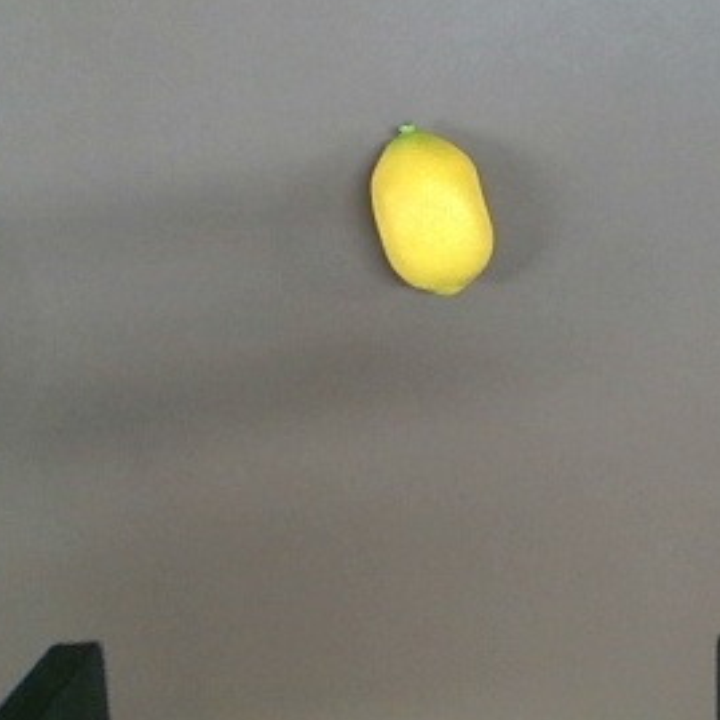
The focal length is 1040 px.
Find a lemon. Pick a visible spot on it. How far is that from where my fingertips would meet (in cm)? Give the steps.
Where the fingertips would meet: at (414, 652), depth ≈ 16.4 cm
Lemon: at (432, 212), depth ≈ 53.1 cm
Ahead = object depth - fingertip depth = 53.1 - 16.4 = 36.7 cm
Right of the fingertips ≈ -1.5 cm
Down from the fingertips ≈ -9.1 cm
Total distance = sqrt(ahead^2 + right^2 + down^2) = sqrt(36.7^2 + (-1.5)^2 + (-9.1)^2) = 37.8 cm
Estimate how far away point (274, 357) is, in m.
0.61
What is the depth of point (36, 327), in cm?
60.4
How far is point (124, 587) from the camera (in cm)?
64.3
